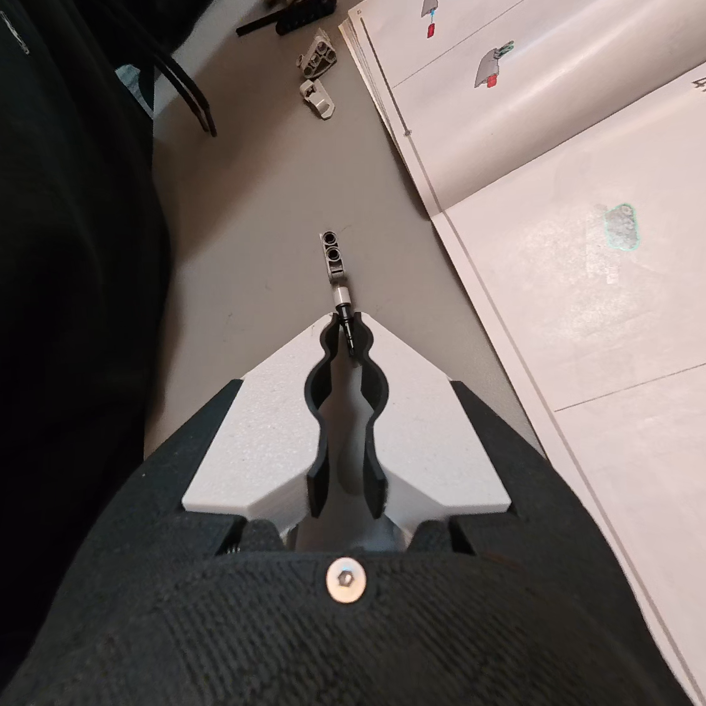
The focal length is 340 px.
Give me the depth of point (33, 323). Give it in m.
That's 0.159 meters.
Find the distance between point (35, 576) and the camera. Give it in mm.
Point (35, 576) sits about 181 millimeters away.
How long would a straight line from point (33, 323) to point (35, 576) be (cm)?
They're about 13.8 centimeters apart.
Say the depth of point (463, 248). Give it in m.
It's about 0.143 meters away.
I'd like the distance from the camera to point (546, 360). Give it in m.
The depth is 0.120 meters.
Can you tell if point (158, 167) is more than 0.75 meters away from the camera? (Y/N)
N
